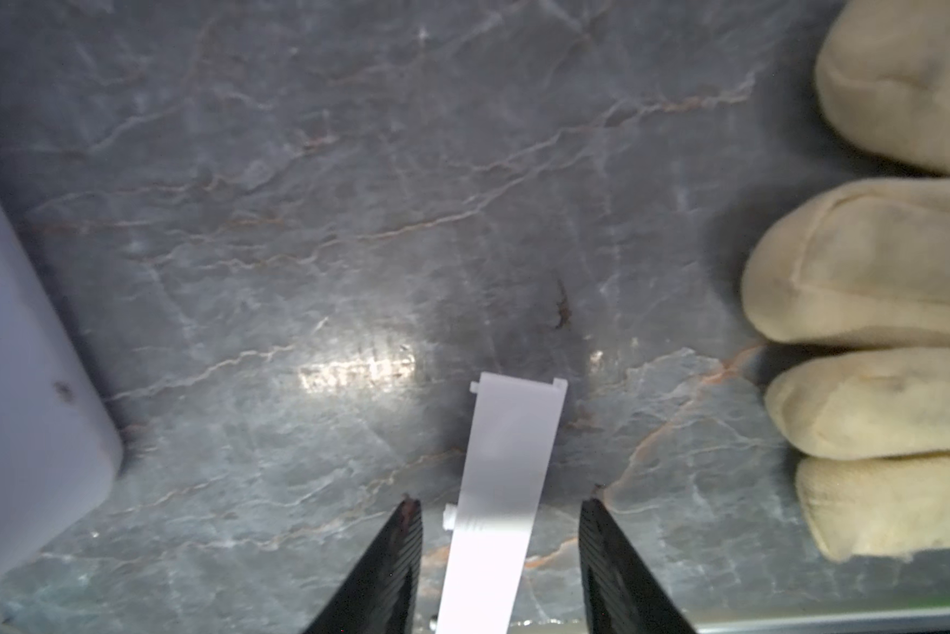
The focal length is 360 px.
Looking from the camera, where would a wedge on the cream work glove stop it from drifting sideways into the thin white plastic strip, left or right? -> Left.
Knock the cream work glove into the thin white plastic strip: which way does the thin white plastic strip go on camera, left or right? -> Left.
